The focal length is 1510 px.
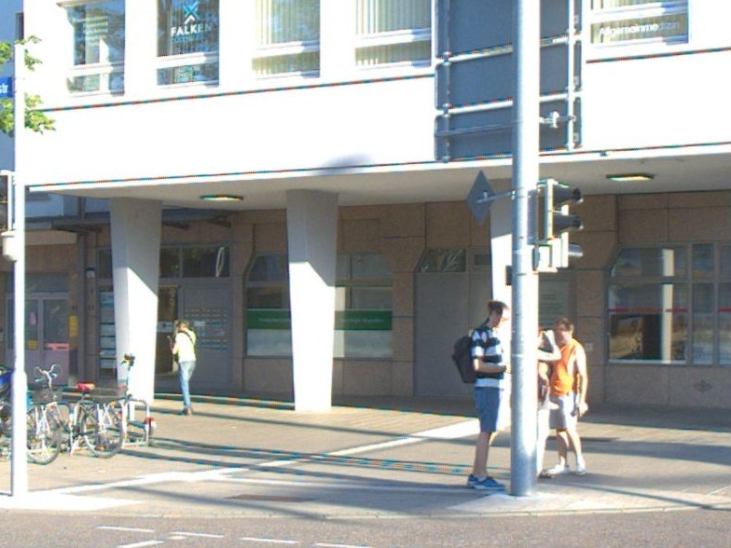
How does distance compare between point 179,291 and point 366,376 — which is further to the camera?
point 179,291

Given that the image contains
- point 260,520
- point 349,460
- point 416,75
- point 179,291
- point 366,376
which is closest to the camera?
point 260,520

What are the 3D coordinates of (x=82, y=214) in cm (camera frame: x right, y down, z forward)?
(-692, -139, 3650)

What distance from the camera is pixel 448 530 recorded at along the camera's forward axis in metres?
12.7

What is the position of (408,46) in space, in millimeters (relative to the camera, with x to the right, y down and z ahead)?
(717, -3622, 25294)

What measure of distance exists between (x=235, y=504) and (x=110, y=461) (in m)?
5.40

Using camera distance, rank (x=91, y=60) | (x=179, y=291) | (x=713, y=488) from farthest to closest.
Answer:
1. (x=179, y=291)
2. (x=91, y=60)
3. (x=713, y=488)

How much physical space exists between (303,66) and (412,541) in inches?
606

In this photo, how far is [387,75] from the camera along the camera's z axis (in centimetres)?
2488

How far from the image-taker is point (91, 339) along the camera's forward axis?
120 ft

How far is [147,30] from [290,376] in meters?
9.29

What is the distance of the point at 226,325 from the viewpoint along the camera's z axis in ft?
114

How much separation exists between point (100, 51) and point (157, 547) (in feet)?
61.7

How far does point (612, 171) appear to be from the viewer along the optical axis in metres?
25.6

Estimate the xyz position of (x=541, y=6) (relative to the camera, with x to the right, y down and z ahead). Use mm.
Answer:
(1830, -2663, 15998)

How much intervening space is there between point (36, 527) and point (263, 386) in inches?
842

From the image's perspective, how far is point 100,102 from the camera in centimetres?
2768

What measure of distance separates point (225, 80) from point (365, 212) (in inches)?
280

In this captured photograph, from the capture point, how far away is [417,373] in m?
32.0

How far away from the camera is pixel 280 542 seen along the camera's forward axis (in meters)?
11.8

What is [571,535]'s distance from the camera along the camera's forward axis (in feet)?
40.9

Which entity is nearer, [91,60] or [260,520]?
[260,520]

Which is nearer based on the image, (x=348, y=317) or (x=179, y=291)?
(x=348, y=317)
